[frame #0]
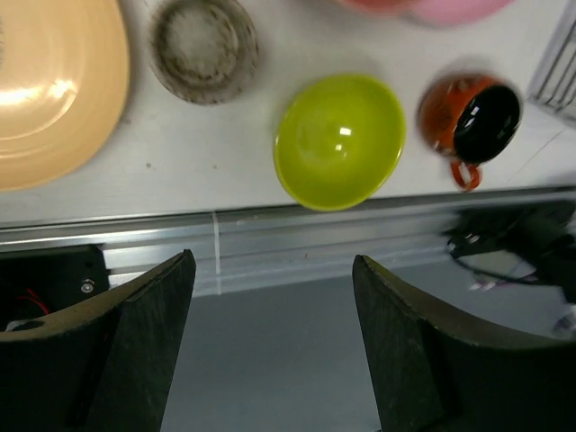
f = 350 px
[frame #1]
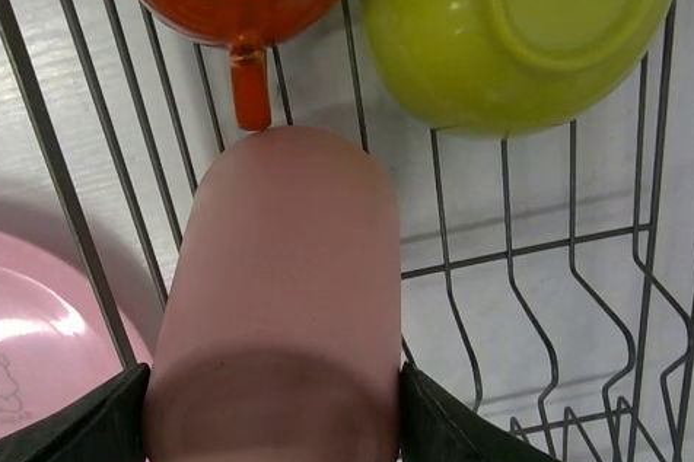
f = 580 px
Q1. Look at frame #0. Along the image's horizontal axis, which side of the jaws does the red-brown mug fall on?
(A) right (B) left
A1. A

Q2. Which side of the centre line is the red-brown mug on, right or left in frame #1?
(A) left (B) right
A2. A

